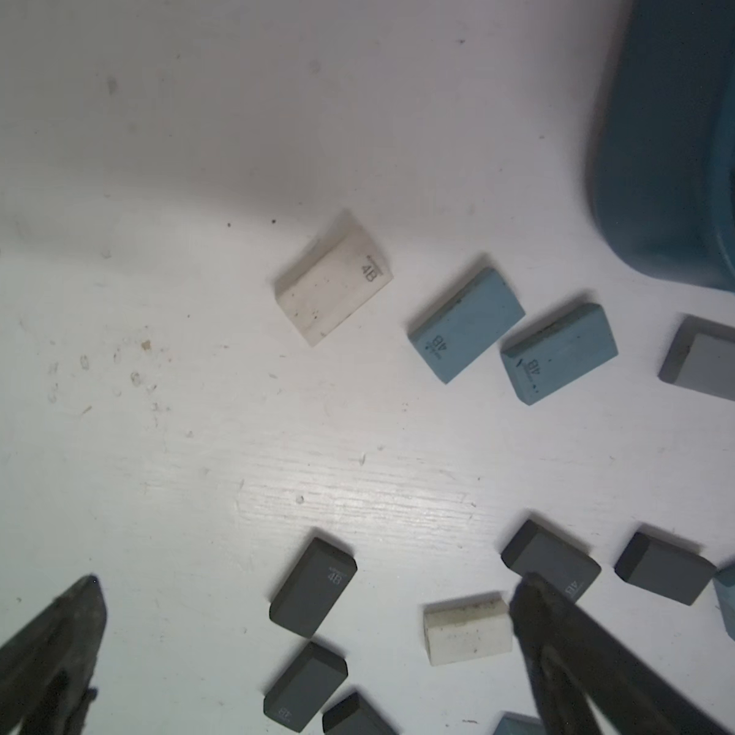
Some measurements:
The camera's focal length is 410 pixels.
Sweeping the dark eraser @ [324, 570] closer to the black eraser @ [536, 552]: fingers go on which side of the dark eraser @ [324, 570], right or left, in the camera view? Left.
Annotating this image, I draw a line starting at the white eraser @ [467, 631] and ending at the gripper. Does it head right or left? Left.
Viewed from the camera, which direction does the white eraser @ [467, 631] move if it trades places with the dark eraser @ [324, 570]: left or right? Left.
